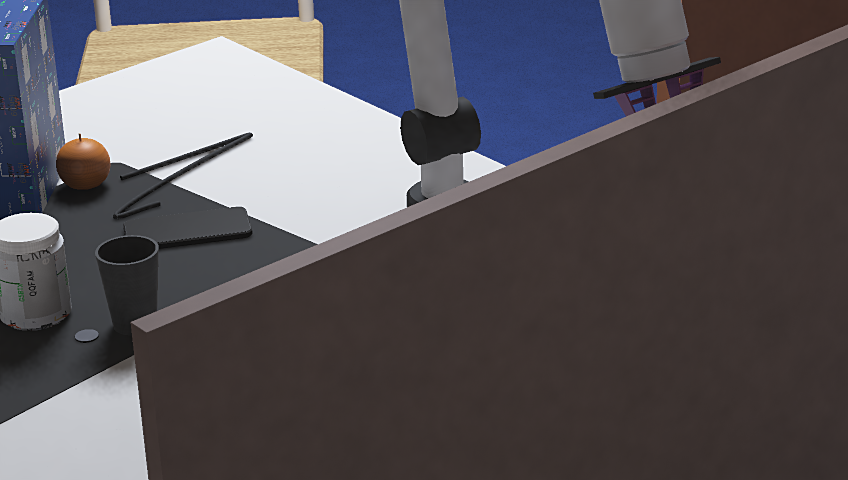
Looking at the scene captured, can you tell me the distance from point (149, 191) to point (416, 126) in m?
0.359

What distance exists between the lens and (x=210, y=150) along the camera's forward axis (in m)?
2.673

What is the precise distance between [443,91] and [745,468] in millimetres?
594

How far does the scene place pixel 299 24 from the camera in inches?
160.23

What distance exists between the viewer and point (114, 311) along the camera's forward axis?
2.267 meters

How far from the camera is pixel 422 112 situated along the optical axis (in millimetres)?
2412

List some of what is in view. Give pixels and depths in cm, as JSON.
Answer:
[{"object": "coin", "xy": [86, 336], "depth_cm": 227.4}, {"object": "jar", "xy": [32, 272], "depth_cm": 225.6}]

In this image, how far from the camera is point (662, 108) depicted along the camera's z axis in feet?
5.918

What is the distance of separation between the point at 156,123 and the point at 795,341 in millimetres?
1027

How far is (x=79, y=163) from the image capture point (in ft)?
8.374

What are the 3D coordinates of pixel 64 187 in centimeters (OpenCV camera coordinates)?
(-42.9, -6.3, 259.7)

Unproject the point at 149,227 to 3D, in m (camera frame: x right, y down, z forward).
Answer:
(-0.312, -0.014, 2.478)

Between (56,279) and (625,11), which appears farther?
(56,279)

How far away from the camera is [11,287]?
2.265 meters

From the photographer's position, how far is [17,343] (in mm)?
2271

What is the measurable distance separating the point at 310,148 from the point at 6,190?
38.5 centimetres

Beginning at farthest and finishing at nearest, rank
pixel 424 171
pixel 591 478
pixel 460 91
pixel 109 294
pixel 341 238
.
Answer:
1. pixel 460 91
2. pixel 424 171
3. pixel 109 294
4. pixel 591 478
5. pixel 341 238

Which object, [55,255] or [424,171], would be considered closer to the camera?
[55,255]
